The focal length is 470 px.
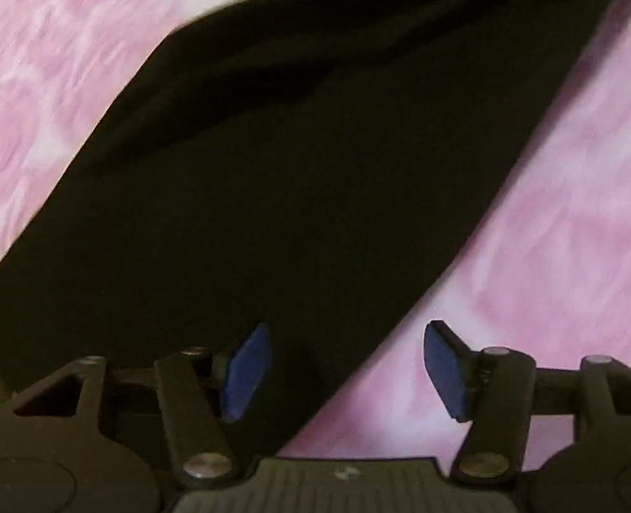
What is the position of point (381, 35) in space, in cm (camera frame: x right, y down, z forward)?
(2.8, -9.8, 19.2)

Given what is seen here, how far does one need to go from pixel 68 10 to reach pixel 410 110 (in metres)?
0.303

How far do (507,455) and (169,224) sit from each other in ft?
0.586

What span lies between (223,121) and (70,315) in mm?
123

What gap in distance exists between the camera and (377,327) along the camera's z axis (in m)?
0.175

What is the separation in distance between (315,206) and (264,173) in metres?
0.028

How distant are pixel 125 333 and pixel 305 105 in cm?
13.2

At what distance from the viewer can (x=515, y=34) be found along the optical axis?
0.178 m

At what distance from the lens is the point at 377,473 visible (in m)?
0.064

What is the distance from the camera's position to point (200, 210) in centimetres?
20.4

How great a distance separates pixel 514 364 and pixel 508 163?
0.103 m

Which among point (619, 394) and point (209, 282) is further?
point (209, 282)

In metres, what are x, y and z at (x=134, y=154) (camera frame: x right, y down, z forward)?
(-0.095, -0.051, 0.228)

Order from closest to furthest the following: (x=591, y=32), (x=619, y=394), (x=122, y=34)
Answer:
(x=619, y=394) → (x=591, y=32) → (x=122, y=34)

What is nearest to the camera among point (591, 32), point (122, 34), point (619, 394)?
point (619, 394)

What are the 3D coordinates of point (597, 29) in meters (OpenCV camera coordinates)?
(0.133, -0.106, 0.174)

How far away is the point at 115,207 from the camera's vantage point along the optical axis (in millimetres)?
224

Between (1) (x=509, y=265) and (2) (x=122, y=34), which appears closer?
(1) (x=509, y=265)

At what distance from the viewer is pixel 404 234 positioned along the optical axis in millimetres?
177

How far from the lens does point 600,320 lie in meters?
0.154

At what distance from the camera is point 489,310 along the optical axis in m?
0.169

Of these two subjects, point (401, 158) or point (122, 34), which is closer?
point (401, 158)

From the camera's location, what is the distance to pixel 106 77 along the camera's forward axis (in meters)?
0.269
